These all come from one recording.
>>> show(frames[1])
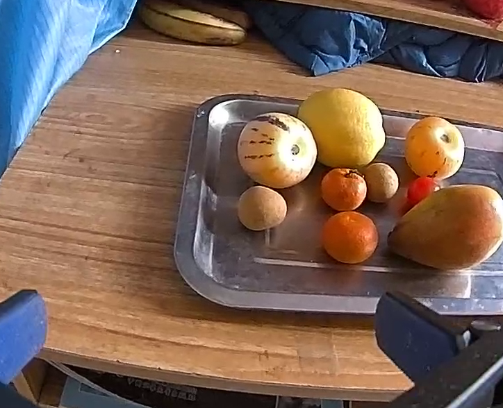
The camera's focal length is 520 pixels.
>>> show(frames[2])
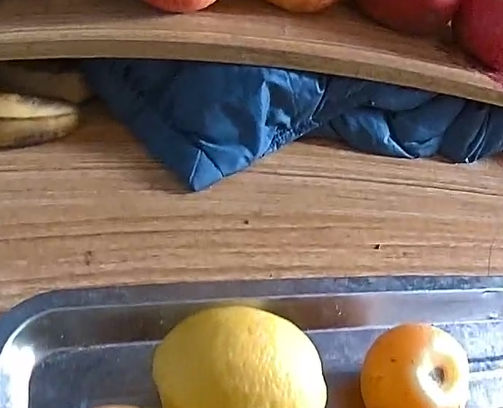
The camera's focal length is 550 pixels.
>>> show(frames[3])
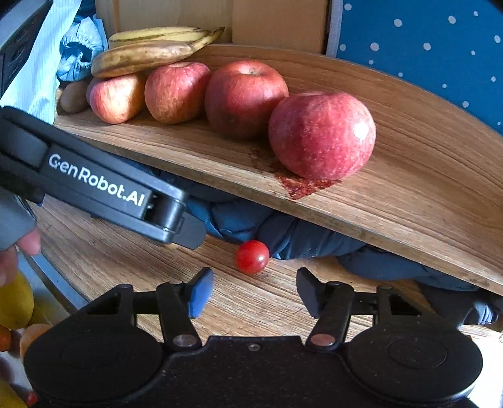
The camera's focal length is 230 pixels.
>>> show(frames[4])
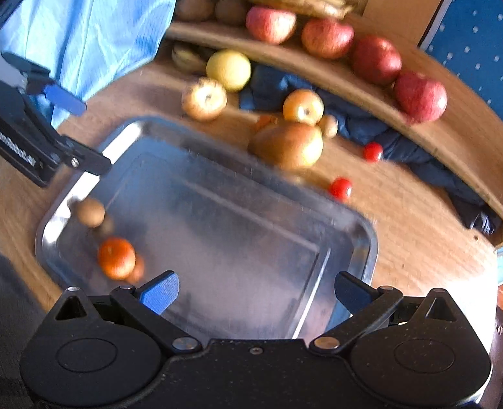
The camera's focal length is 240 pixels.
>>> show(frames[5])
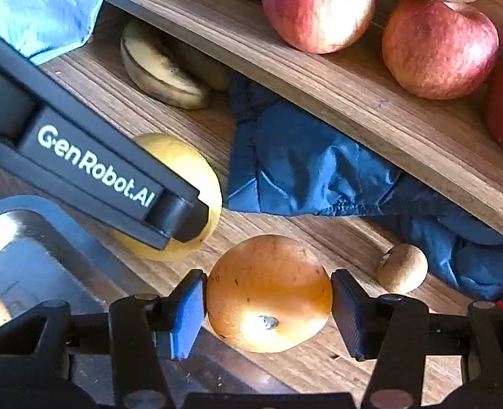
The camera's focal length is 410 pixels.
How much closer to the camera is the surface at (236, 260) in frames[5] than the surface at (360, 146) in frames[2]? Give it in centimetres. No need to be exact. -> 21 centimeters
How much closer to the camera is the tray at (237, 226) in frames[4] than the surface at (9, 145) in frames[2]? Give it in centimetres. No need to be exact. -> 8 centimeters
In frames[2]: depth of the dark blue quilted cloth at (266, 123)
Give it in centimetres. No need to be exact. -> 32 centimeters
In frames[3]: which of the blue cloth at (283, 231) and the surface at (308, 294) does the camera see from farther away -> the blue cloth at (283, 231)
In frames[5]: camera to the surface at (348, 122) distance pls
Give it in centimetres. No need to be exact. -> 22 centimeters
